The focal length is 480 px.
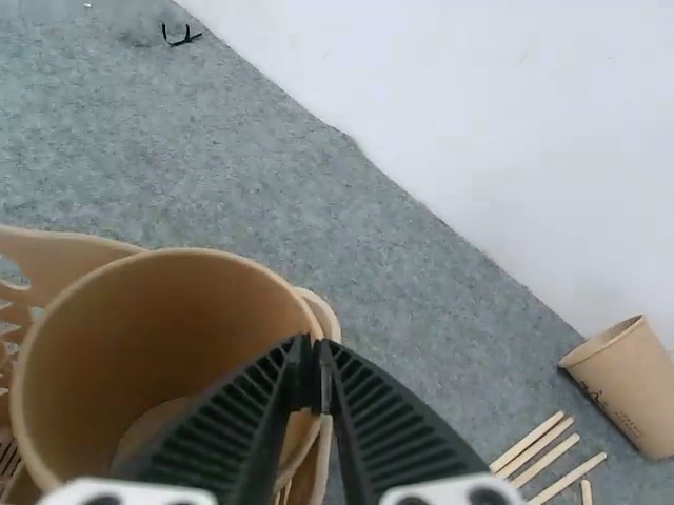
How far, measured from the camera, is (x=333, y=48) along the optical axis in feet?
1.587

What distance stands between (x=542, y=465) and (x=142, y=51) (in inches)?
20.11

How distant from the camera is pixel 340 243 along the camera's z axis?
39.5 cm

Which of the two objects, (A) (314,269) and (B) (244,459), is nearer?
(B) (244,459)

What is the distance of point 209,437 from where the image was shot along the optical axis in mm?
88

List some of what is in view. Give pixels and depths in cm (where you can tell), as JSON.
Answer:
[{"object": "white wall", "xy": [506, 126], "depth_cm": 42.1}, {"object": "top paper cup", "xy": [138, 348]}]

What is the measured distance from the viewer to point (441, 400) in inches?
13.02

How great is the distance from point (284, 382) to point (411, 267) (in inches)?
11.74

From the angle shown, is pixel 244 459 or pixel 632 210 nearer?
pixel 244 459

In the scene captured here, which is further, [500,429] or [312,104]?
[312,104]

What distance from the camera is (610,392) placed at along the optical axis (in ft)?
1.164

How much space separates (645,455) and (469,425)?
14.4 cm

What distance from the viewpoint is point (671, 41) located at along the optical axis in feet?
1.075

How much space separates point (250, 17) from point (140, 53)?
0.401 feet

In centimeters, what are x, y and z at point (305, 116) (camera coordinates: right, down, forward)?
(-2.8, -13.6, 49.2)

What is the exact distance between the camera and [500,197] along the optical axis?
450 millimetres

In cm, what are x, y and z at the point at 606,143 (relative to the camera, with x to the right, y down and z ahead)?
(21.6, -8.3, 38.1)

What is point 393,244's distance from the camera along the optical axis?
411 millimetres
